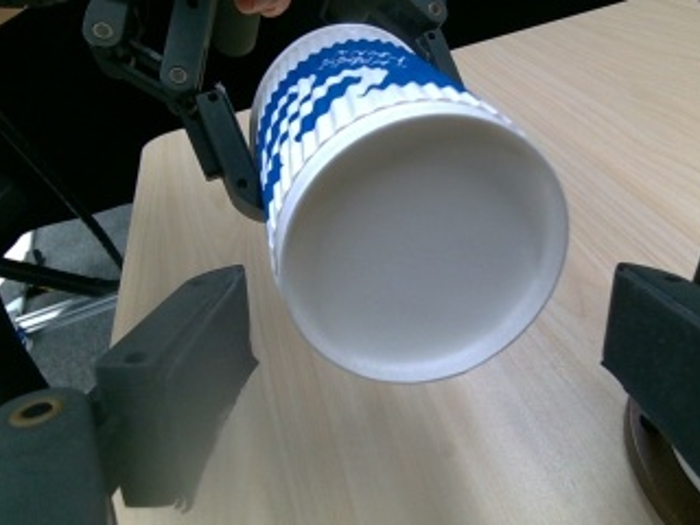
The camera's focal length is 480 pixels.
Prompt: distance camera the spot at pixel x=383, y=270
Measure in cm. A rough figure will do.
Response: Roughly 9 centimeters.

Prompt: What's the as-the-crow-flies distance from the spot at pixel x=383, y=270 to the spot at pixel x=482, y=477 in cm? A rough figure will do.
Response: Roughly 13 centimeters.

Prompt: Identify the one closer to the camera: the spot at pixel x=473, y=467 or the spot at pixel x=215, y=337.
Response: The spot at pixel x=215, y=337.

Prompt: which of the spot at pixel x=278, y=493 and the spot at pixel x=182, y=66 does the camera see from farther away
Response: The spot at pixel x=278, y=493.

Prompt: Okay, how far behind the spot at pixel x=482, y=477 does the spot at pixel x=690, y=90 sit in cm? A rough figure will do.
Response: Roughly 17 centimeters.

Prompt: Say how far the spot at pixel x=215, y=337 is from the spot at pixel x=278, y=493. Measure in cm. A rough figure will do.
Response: Roughly 13 centimeters.

